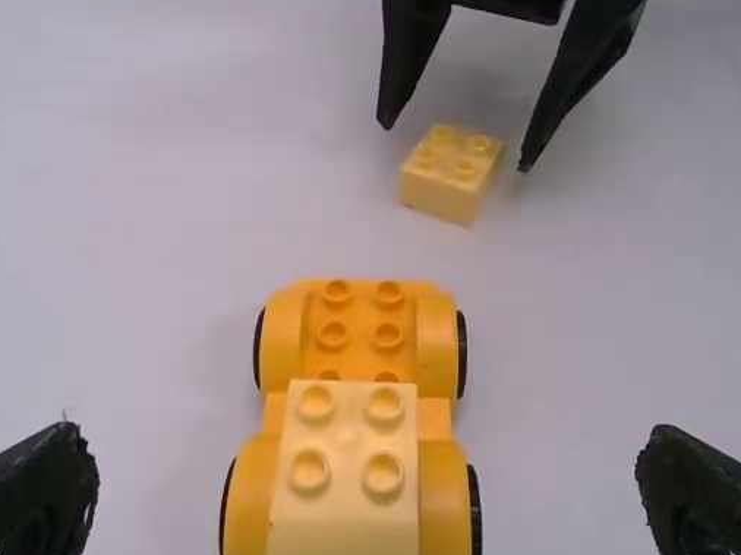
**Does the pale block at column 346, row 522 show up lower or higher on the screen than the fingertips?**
The pale block at column 346, row 522 is lower in the picture.

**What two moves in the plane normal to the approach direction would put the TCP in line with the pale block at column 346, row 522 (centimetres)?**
Before approaching the pale block at column 346, row 522, the arm must first move 0.3 cm left and 3.2 cm down.

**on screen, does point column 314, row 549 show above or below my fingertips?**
In the 2D image, point column 314, row 549 is below the fingertips.

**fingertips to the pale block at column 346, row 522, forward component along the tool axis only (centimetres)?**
The fingertips would draw even with the pale block at column 346, row 522 after a forward move of 1.3 cm.

